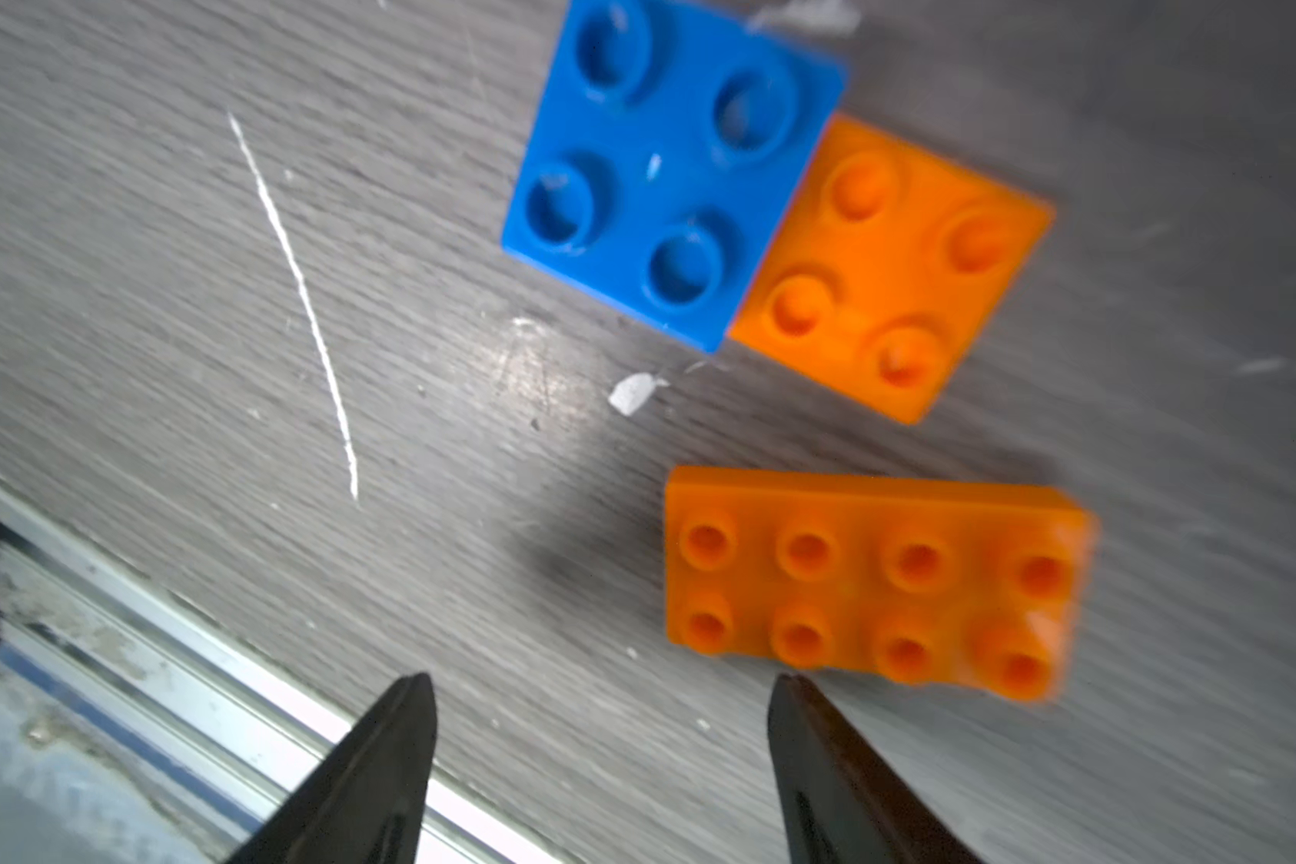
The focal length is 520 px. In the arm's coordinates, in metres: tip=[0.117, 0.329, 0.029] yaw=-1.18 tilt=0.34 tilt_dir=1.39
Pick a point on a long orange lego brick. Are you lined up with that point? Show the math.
Long orange lego brick: at (912, 580)
Where the gripper would land: (643, 638)
Offset right in the image ≈ 0.044 m
Offset up in the image ≈ 0.031 m
Image right, in the arm's axes = (cos(yaw), sin(yaw)) = (cos(-1.18), sin(-1.18)) = (0.381, -0.925)
Image up, in the arm's axes = (-sin(yaw), cos(yaw)) = (0.925, 0.381)
Move = offset right × image right + offset up × image up = 0.044 × (0.381, -0.925) + 0.031 × (0.925, 0.381) = (0.045, -0.029) m
New position = tip + move = (0.117, 0.329) + (0.045, -0.029) = (0.162, 0.300) m
Length of the move = √(0.045² + (-0.029)²) = 0.054 m
Lined up (within 0.02 m)? 0.054 ≥ 0.02, so no
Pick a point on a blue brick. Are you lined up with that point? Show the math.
Blue brick: at (682, 112)
Where the gripper would land: (643, 638)
Offset right in the image ≈ 0.010 m
Offset up in the image ≈ 0.089 m
Image right, in the arm's axes = (cos(yaw), sin(yaw)) = (cos(-1.18), sin(-1.18)) = (0.381, -0.925)
Image up, in the arm's axes = (-sin(yaw), cos(yaw)) = (0.925, 0.381)
Move = offset right × image right + offset up × image up = 0.010 × (0.381, -0.925) + 0.089 × (0.925, 0.381) = (0.086, 0.025) m
New position = tip + move = (0.117, 0.329) + (0.086, 0.025) = (0.203, 0.354) m
Length of the move = √(0.086² + 0.025²) = 0.090 m
Lined up (within 0.02 m)? 0.090 ≥ 0.02, so no
